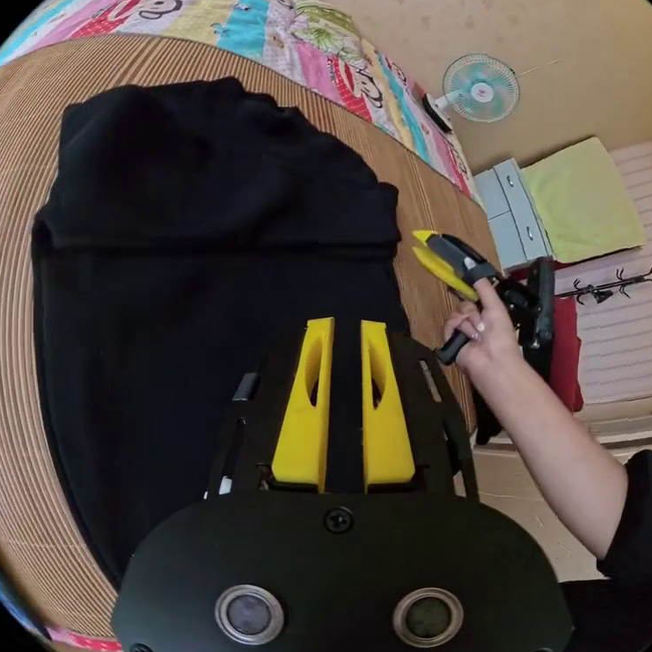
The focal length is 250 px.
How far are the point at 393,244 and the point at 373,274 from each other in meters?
0.076

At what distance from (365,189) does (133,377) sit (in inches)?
16.41

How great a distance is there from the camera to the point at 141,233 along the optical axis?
197 millimetres

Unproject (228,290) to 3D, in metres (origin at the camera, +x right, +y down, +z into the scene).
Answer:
(-0.102, -0.036, 0.247)

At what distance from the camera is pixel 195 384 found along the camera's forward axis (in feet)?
0.699

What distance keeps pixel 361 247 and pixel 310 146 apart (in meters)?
0.188

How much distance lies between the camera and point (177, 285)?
21.5cm

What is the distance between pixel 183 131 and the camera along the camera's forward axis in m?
0.223

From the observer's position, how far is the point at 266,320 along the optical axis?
0.267 m

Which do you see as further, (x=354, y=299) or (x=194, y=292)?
(x=354, y=299)

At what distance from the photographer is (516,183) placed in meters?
1.602

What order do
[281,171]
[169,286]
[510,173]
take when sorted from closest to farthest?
[169,286] < [281,171] < [510,173]

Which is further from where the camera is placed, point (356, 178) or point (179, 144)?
point (356, 178)

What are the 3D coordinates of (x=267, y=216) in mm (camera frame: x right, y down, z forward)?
(-72, -129, 274)

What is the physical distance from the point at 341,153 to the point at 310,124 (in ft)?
0.257

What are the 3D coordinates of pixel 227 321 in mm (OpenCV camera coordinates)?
(-100, -5, 242)

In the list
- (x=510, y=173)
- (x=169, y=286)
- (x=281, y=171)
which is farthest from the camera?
(x=510, y=173)

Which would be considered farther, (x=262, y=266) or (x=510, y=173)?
(x=510, y=173)

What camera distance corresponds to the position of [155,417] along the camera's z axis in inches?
7.30

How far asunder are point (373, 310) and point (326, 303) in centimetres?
8.3

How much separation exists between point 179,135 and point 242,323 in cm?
25.0

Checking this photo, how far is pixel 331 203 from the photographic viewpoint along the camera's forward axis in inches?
13.29

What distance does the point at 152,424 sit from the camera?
18.3 centimetres
